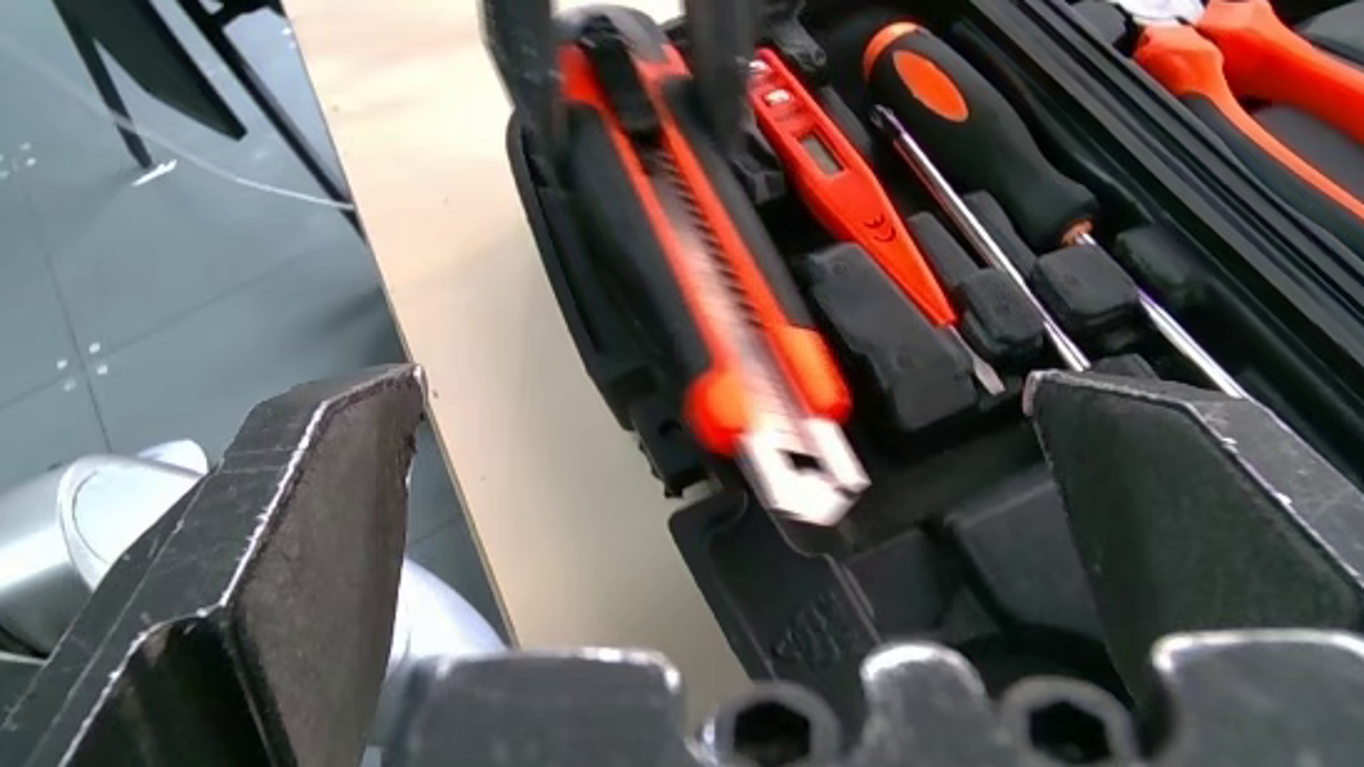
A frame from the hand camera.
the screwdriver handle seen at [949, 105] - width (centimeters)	2.3
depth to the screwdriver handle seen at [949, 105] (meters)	0.254
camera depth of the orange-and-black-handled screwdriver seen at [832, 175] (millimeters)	248
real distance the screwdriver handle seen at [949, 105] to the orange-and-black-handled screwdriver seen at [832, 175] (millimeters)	38
